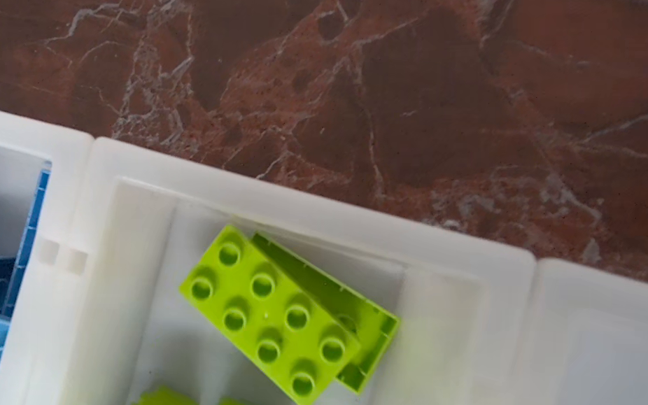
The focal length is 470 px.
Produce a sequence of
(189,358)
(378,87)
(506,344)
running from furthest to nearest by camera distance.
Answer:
1. (378,87)
2. (189,358)
3. (506,344)

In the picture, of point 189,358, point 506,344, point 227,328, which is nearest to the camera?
point 506,344

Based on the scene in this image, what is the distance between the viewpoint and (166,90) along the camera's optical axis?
0.683ft

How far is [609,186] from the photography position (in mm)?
220

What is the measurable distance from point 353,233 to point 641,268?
5.51 inches

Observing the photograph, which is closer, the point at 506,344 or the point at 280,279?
the point at 506,344

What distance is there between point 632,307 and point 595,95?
0.371 feet

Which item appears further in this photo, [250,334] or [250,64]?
[250,64]

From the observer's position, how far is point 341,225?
0.427 ft

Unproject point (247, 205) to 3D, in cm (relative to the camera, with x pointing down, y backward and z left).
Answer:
(0.1, -12.8, 2.2)

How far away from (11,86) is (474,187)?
0.21 meters

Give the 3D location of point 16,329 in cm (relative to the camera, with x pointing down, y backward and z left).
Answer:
(3.5, -12.0, 8.9)

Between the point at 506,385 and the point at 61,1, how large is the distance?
228 mm

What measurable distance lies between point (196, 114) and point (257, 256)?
71 mm

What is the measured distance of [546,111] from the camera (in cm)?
22.1

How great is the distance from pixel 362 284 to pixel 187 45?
0.12 metres

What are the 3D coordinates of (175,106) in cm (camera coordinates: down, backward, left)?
(-4.1, -20.8, 6.8)

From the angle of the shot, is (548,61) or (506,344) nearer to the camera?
(506,344)

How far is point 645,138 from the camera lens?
22.3 centimetres

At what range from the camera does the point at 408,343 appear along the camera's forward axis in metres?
0.18

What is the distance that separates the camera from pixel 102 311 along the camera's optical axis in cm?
13.8

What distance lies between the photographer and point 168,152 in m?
0.21

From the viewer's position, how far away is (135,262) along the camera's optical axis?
0.16 m
